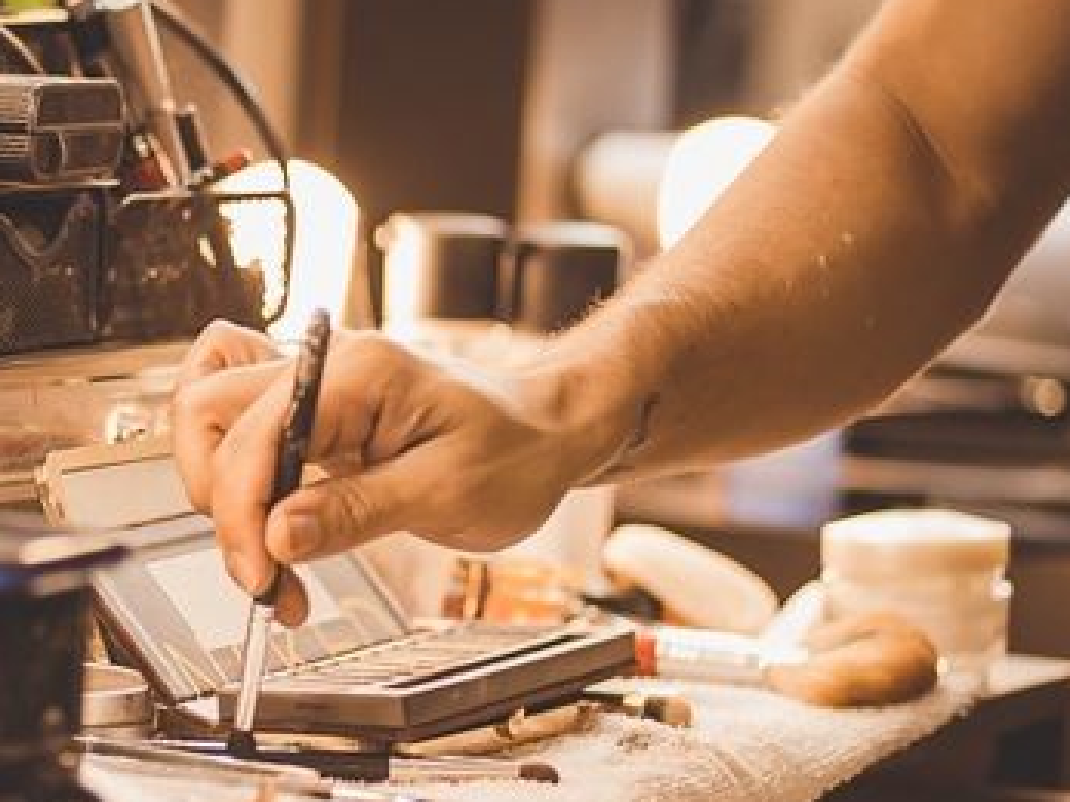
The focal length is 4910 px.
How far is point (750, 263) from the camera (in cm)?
166.2
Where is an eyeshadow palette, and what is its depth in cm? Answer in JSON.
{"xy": [334, 646], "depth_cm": 171.1}
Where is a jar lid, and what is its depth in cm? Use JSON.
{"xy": [914, 544], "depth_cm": 187.7}
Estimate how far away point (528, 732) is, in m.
1.664
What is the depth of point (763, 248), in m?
1.667
